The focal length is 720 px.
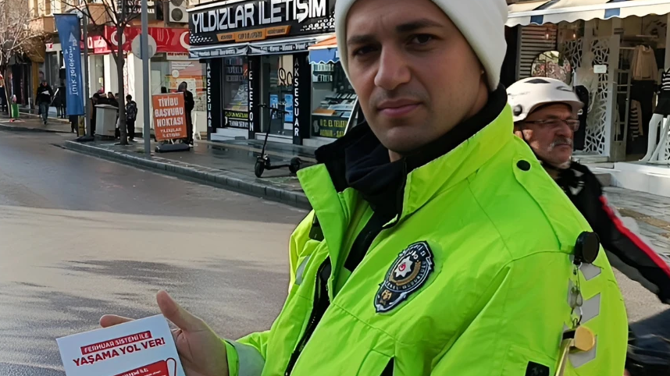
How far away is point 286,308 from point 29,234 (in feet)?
24.7

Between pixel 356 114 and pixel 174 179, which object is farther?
pixel 174 179

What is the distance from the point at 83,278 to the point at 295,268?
527 cm

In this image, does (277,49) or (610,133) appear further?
(277,49)

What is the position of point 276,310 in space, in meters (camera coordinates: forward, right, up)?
(5.61, -0.46, -0.96)

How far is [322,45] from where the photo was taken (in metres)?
14.8

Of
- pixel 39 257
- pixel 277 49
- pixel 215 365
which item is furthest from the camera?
pixel 277 49

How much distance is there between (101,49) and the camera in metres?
31.1

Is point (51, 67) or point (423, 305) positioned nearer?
point (423, 305)

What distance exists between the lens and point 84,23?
22.5m

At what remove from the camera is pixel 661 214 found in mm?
9715

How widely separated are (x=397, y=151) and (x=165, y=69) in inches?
1168

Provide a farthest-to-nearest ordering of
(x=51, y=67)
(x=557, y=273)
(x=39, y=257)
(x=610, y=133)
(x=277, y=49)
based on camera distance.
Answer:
(x=51, y=67) → (x=277, y=49) → (x=610, y=133) → (x=39, y=257) → (x=557, y=273)

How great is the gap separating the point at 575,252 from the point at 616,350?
7.6 inches

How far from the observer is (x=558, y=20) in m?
10.9

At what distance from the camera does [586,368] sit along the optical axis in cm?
114

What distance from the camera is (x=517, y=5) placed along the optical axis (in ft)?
39.3

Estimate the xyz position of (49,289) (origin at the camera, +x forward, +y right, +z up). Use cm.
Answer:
(604, -246, -88)

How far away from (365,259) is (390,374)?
0.22 metres

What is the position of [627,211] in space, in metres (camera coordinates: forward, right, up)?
(9.74, 3.78, -0.31)

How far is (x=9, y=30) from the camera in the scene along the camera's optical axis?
34.3 meters

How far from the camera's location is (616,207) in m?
9.86

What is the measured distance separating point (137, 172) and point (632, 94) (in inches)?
382
